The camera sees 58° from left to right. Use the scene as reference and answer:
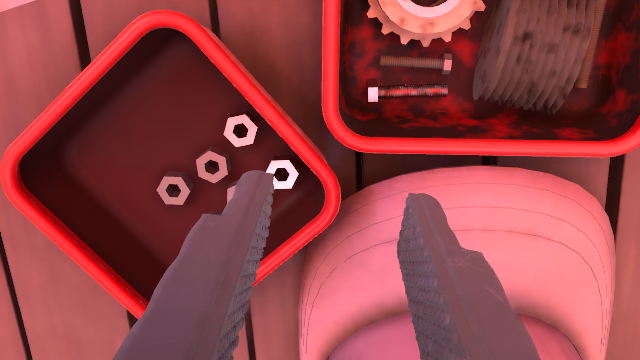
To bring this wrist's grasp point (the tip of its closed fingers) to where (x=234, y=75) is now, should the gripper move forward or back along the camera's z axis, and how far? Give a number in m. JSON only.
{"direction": "forward", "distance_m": 0.035}

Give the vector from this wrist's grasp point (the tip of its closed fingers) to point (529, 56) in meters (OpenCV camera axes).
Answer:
(0.085, -0.065, 0.041)

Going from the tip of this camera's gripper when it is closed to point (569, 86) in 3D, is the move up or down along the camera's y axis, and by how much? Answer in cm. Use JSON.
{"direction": "up", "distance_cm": 5.3}

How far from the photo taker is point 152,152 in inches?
11.80

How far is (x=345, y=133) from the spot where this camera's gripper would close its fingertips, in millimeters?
53

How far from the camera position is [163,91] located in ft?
0.949

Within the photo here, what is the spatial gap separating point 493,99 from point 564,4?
0.161 feet

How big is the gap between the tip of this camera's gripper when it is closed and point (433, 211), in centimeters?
3.7

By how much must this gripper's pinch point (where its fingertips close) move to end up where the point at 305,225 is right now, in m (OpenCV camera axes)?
(-0.013, 0.010, 0.066)

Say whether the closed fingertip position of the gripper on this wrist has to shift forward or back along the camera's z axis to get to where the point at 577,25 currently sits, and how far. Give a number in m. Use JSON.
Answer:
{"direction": "forward", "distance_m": 0.038}

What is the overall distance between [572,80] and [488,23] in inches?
1.86

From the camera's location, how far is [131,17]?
28.2 cm

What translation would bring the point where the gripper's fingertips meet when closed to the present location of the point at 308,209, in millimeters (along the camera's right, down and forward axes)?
(-12, 3, 78)

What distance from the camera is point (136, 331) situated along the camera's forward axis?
0.343 ft

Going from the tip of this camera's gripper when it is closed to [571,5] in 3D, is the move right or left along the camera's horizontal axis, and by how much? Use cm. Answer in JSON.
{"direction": "right", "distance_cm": 10.1}

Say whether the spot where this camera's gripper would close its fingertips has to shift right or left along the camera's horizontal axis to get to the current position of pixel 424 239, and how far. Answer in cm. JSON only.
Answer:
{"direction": "right", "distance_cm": 2.4}

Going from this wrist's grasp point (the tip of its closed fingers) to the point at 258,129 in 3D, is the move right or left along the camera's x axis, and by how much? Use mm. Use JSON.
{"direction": "left", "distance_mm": 37}

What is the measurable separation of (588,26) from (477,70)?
5.1 cm

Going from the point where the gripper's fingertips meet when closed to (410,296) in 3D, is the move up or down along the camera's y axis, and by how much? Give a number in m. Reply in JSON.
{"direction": "down", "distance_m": 0.023}

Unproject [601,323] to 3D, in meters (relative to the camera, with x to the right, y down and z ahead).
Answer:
(0.156, 0.079, 0.319)
